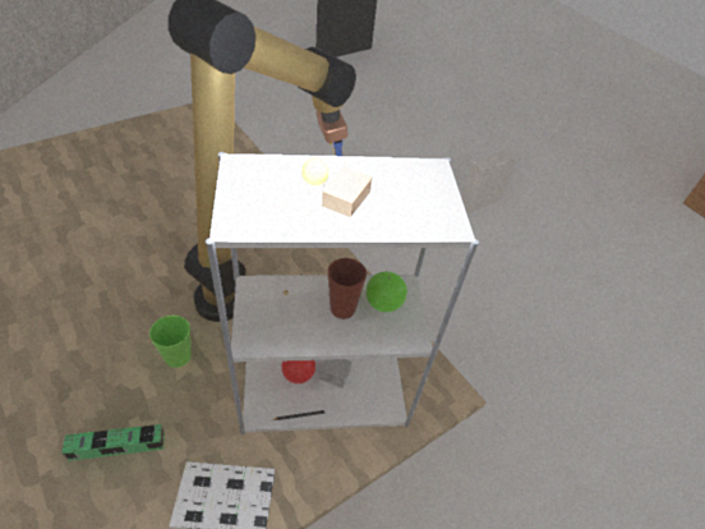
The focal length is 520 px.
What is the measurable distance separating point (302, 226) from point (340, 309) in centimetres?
27.1

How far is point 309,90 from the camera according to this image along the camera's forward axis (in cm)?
117.1

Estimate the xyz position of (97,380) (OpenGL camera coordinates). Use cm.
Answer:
(-57.7, -26.2, -117.3)

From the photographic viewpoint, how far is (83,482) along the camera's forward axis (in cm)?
102.1

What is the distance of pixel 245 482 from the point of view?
3.378ft

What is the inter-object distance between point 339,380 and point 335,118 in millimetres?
629

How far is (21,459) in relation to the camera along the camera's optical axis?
3.416ft

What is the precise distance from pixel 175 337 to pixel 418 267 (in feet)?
1.982

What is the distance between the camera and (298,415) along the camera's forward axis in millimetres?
1133

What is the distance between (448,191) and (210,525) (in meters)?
0.757

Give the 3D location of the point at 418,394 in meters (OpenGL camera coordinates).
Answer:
(0.134, -0.264, -1.045)

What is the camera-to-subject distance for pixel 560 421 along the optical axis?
2.067 meters

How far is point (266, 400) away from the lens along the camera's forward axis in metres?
1.160

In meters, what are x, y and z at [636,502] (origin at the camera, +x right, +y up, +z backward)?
(1.044, -0.875, -1.868)

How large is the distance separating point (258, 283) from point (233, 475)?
0.395 metres

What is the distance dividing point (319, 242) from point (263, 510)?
60.0cm

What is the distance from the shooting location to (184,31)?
0.865 m

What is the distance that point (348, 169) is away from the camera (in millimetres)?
765

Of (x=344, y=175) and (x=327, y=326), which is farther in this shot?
(x=327, y=326)
